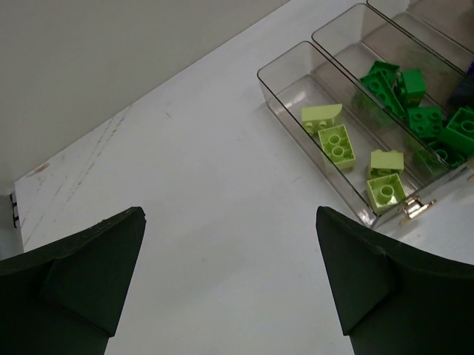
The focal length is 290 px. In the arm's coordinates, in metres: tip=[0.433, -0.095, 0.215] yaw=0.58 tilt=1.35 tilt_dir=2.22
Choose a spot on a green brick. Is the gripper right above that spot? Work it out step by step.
Green brick: at (386, 163)
Spot straight below the gripper: (284, 270)
Gap right in the image ~ 0.118 m
Gap up in the image ~ 0.097 m
Image right, in the arm's axes = (cos(yaw), sin(yaw)) = (cos(0.58), sin(0.58)) = (0.836, 0.548)
Image up, in the arm's axes = (-sin(yaw), cos(yaw)) = (-0.548, 0.836)
Move = gap right * image right + gap up * image up = 0.118 * (0.836, 0.548) + 0.097 * (-0.548, 0.836) = (0.045, 0.146) m
Target = tip + move = (0.433, -0.095) + (0.045, 0.146) = (0.478, 0.051) m
Length of the move = sqrt(0.045**2 + 0.146**2) = 0.153 m
Lined up (within 0.02 m)? 0.153 >= 0.02, so no
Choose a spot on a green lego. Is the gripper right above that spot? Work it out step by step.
Green lego: at (335, 140)
Spot straight below the gripper: (284, 270)
Gap right in the image ~ 0.074 m
Gap up in the image ~ 0.142 m
Image right, in the arm's axes = (cos(yaw), sin(yaw)) = (cos(0.58), sin(0.58)) = (0.836, 0.548)
Image up, in the arm's axes = (-sin(yaw), cos(yaw)) = (-0.548, 0.836)
Move = gap right * image right + gap up * image up = 0.074 * (0.836, 0.548) + 0.142 * (-0.548, 0.836) = (-0.016, 0.159) m
Target = tip + move = (0.433, -0.095) + (-0.016, 0.159) = (0.417, 0.064) m
Length of the move = sqrt((-0.016)**2 + 0.159**2) = 0.160 m
Lined up (within 0.02 m)? 0.160 >= 0.02, so no
